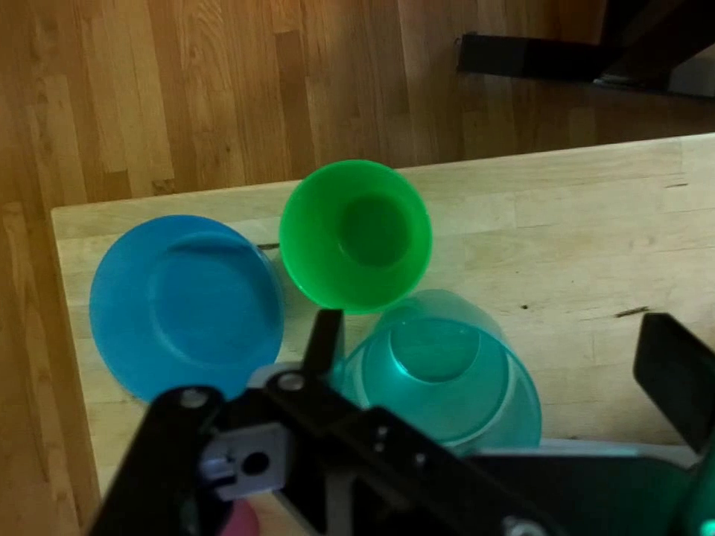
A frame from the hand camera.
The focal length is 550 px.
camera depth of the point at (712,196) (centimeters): 32.0
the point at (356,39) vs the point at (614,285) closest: point at (614,285)
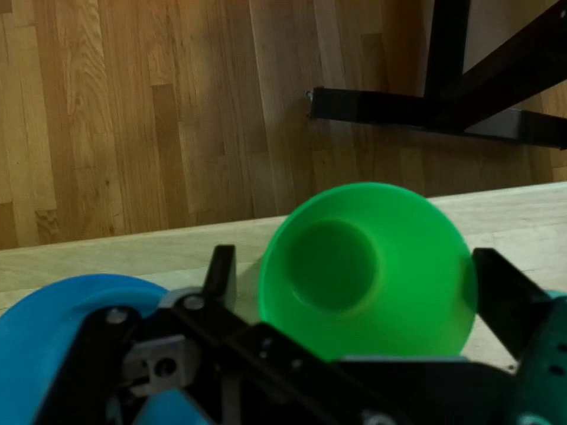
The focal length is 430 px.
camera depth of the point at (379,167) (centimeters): 113.7
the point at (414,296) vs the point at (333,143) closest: point at (414,296)
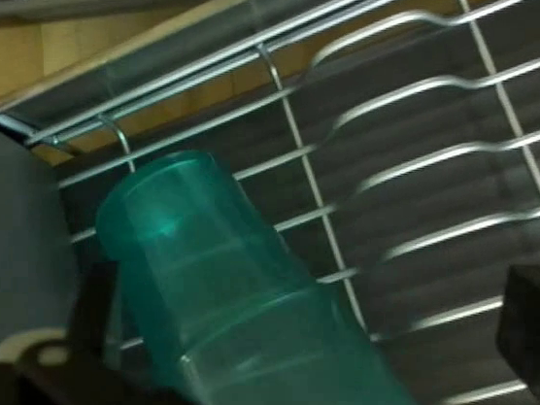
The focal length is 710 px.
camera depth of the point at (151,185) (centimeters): 28.8
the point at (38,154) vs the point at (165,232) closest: point at (165,232)
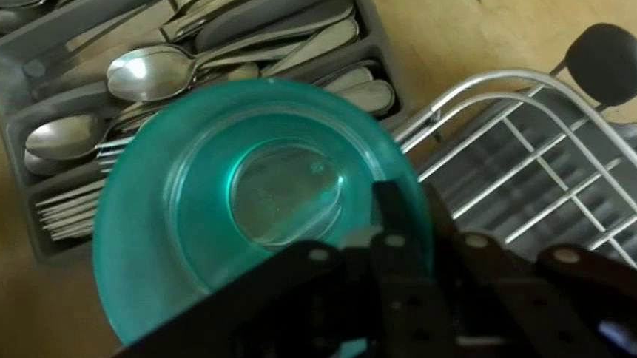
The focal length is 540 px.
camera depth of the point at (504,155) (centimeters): 34.6
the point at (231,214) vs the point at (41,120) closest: point at (231,214)
